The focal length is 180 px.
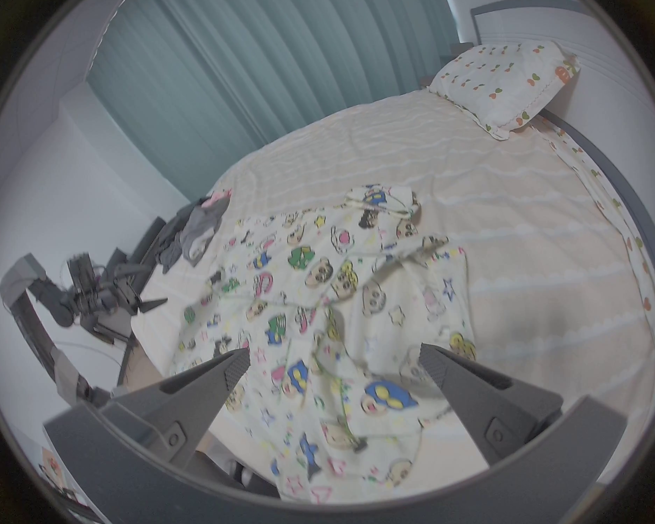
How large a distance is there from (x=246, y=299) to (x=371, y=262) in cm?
24.5

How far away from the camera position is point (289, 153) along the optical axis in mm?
784

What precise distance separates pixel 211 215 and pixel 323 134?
0.623 m

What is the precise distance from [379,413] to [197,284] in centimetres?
56.4

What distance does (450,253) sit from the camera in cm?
20.0

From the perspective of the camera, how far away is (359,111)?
0.780 metres

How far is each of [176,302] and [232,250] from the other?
30.3 cm

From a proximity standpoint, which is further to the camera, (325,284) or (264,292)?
(264,292)

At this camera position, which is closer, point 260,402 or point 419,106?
point 260,402

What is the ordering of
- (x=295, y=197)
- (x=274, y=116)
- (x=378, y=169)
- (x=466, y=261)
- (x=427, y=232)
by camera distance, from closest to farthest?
(x=466, y=261) → (x=427, y=232) → (x=378, y=169) → (x=295, y=197) → (x=274, y=116)

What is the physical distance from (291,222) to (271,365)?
11.44 inches

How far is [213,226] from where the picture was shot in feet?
2.035

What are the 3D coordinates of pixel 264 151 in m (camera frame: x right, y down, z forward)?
(-0.426, -0.750, 1.077)

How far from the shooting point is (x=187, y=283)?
0.523m

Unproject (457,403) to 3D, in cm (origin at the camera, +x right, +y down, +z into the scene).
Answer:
(5.4, 5.9, 5.3)

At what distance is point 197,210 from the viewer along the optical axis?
63.2cm

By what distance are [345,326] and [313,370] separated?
6.5 centimetres

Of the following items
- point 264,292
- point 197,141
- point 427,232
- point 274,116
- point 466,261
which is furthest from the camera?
point 197,141

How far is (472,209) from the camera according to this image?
0.749 feet

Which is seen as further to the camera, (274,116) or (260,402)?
(274,116)

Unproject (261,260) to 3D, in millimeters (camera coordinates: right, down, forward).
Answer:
(-140, -2, 372)

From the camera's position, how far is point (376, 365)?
16.9 centimetres

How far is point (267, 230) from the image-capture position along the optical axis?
0.426 meters
